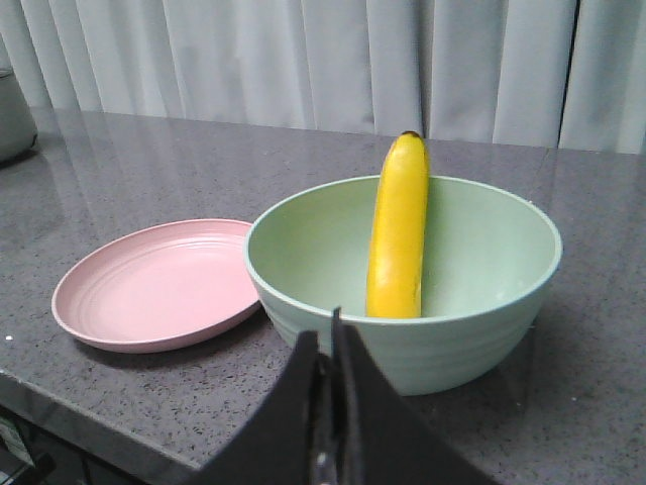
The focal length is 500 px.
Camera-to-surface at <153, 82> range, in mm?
1051 millimetres, roughly.

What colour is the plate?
pink

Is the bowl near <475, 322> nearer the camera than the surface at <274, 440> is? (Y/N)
N.

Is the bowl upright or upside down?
upright

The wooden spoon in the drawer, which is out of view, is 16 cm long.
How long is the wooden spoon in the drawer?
The wooden spoon in the drawer is 16 cm long.

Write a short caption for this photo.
Tabletop with a bowl, fruit and a plate

